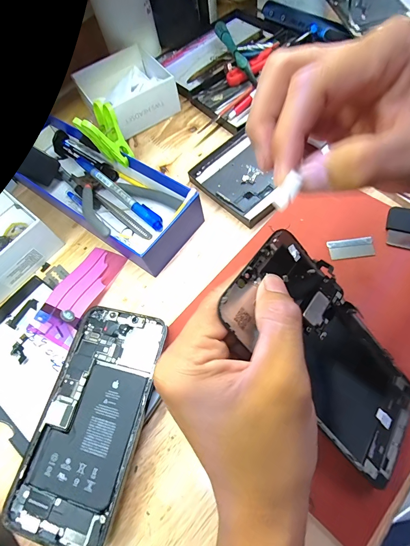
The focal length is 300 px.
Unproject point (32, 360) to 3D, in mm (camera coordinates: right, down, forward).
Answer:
(-156, 79, 274)

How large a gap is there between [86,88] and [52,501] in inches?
17.11

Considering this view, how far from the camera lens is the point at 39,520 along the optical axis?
0.20 m

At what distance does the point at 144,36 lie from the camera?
39.9 cm

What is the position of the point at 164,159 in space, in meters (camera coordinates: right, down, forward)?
(-0.048, -0.136, 0.363)

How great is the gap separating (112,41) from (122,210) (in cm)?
25.5

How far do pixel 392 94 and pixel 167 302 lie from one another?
0.22 metres

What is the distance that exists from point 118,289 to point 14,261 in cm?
10.4

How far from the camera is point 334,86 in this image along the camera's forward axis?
0.442 ft

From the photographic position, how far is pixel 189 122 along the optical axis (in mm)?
384

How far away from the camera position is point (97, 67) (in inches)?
15.23

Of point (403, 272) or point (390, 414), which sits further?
point (403, 272)

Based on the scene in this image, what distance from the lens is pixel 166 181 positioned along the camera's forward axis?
0.30 m

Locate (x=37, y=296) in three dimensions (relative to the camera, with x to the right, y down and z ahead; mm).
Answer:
(-166, 23, 300)

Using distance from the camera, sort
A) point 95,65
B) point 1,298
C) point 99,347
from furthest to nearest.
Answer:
point 95,65 → point 1,298 → point 99,347

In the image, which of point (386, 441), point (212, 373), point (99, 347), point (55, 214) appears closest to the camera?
point (212, 373)

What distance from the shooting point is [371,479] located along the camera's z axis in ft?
0.59

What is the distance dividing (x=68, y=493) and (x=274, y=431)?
170 millimetres

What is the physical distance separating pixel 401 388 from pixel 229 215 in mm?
209

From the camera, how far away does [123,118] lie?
36.2cm

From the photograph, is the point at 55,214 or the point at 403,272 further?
the point at 55,214

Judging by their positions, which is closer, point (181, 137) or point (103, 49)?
point (181, 137)

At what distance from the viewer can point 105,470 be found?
0.21m
